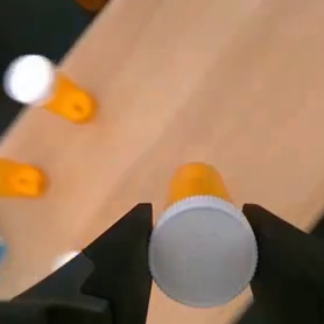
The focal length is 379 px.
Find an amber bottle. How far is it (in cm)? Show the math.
Location: (197, 237)
Opposite edges: (159, 220), (258, 257)
Size in the image = sqrt((258 - 159)^2 + (257 - 220)^2) = 106 px
Actual size ≈ 2.4 cm
Depth = focal length * actual size / size in the image = 379 * 2.4 / 106 = 8.6 cm
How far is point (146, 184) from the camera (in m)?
0.24
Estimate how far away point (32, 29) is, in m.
0.45
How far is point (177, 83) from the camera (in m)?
0.24
